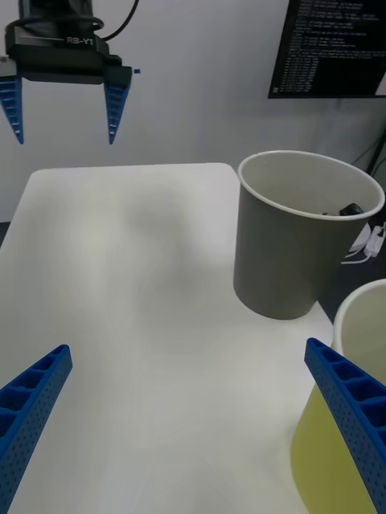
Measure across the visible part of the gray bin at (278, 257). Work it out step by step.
Physical size ≈ 27.5 cm
Opposite edges: (306, 313), (312, 153)
Size in the image = sqrt((312 - 306)^2 + (313 - 153)^2) = 160 px
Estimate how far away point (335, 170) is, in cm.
52.1
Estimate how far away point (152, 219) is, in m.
0.763
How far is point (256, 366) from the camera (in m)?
0.479
